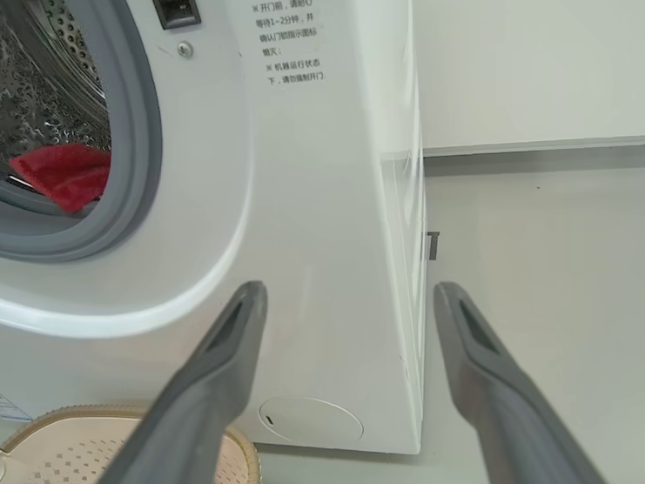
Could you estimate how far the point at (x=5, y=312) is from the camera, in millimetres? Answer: Approx. 403 millimetres.
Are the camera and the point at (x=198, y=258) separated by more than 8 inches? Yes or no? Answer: Yes.
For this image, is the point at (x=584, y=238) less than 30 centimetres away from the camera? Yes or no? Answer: No.
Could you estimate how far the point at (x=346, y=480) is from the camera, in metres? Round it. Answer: Approx. 0.44 metres.
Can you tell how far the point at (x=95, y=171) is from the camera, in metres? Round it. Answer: Approx. 0.43 metres.
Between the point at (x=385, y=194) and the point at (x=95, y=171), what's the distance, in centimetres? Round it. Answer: Approx. 33 centimetres.
